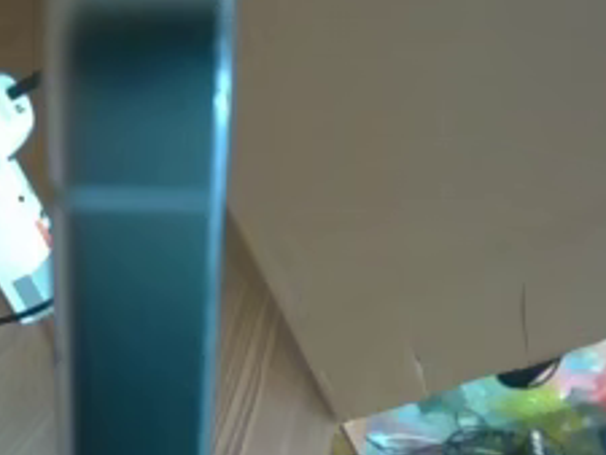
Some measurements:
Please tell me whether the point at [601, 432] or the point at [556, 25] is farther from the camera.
the point at [601, 432]
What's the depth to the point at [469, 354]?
97.8 centimetres
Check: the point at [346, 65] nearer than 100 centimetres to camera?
yes
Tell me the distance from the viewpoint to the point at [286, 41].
85.1 centimetres
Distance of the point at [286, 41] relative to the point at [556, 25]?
23.7 centimetres
